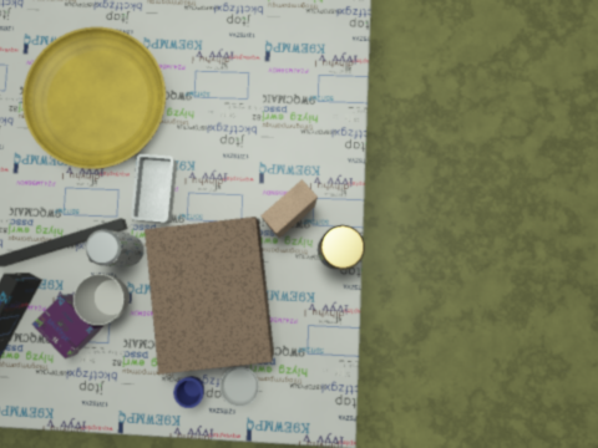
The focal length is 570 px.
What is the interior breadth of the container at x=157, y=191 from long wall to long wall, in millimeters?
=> 53
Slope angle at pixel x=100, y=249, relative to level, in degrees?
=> 0
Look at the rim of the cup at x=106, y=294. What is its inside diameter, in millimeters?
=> 77
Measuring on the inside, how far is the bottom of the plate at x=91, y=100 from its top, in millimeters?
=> 19
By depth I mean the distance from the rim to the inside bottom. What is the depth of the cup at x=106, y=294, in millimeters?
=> 63
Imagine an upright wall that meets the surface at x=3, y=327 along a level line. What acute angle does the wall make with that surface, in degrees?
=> 0
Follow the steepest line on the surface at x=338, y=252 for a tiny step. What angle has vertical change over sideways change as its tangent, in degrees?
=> 0
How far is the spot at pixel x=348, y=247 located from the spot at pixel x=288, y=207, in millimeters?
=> 105
